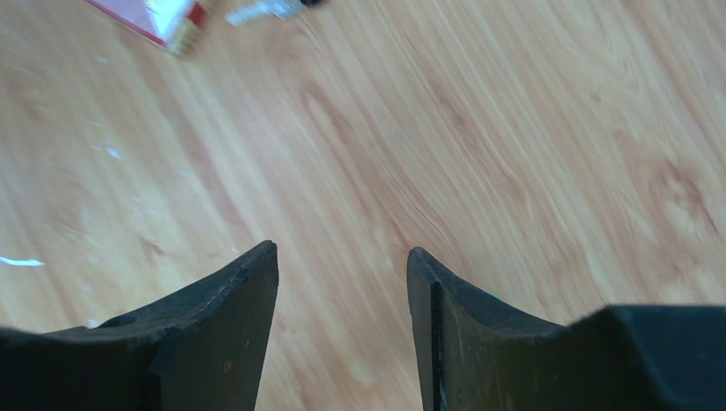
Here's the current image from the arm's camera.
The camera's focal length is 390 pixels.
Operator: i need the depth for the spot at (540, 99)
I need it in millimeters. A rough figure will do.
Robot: 271 millimetres
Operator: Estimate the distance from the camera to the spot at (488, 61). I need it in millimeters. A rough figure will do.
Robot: 272 millimetres
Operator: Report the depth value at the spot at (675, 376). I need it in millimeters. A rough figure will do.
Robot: 32 millimetres
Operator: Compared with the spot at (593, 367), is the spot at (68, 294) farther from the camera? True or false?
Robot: true
